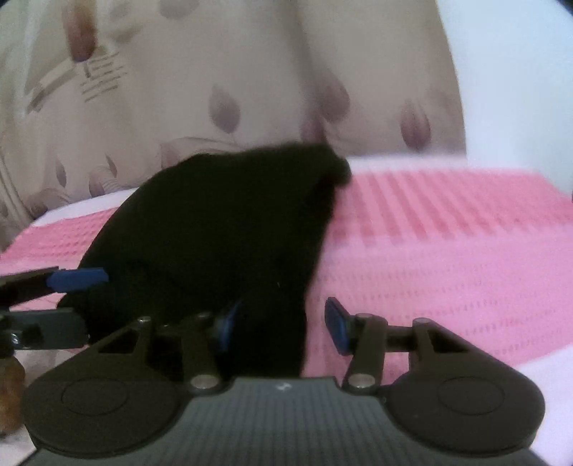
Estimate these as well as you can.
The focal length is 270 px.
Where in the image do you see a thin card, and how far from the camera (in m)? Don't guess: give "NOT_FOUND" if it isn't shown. NOT_FOUND
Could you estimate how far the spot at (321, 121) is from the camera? 0.383 m
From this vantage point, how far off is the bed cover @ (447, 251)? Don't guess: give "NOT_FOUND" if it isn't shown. 0.205 m
